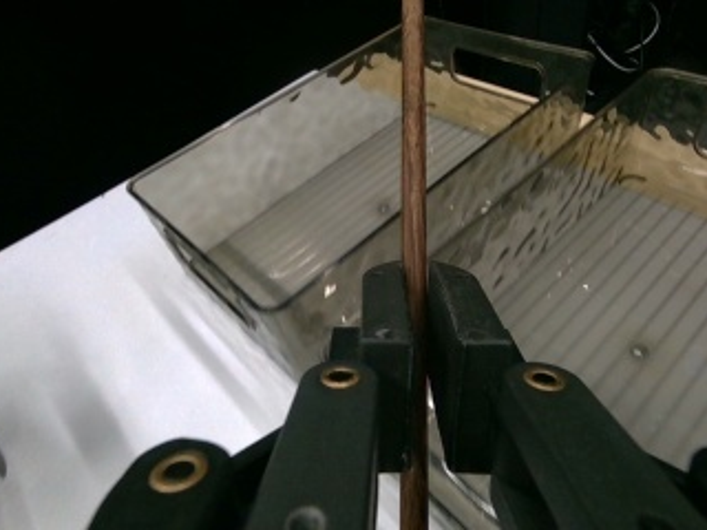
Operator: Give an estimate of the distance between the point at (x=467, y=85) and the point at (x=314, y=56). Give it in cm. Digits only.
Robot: 36.5
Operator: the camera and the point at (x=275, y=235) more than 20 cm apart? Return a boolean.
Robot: true
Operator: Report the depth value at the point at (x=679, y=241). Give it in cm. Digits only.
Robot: 27.5
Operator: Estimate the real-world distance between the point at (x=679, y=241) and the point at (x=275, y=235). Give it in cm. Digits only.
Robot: 25.8
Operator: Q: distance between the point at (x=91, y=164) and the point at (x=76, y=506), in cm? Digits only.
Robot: 37.0
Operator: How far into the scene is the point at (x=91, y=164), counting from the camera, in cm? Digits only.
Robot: 50.2
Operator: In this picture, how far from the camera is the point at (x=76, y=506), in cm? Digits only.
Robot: 24.1
